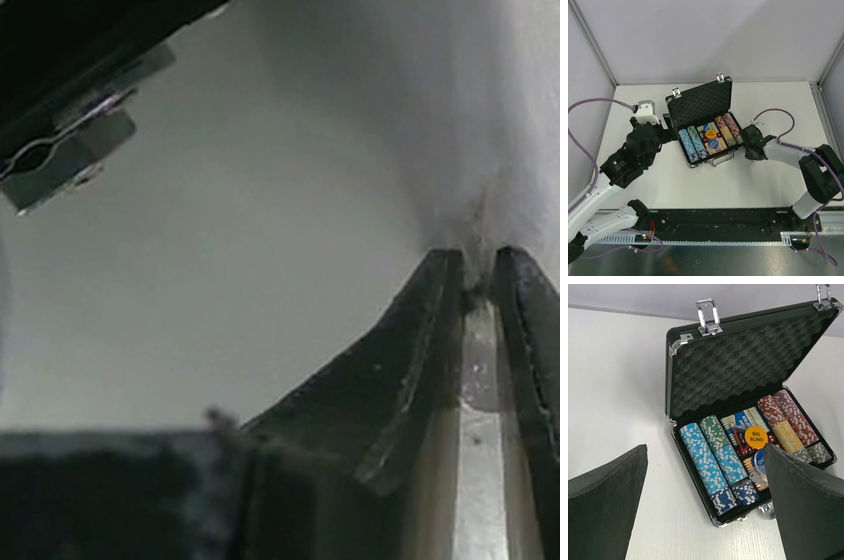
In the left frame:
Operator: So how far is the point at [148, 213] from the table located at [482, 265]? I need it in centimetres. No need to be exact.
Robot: 5 cm.
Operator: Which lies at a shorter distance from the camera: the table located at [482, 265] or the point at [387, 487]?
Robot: The point at [387, 487].
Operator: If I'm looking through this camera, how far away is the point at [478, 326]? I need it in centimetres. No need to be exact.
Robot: 16 cm.
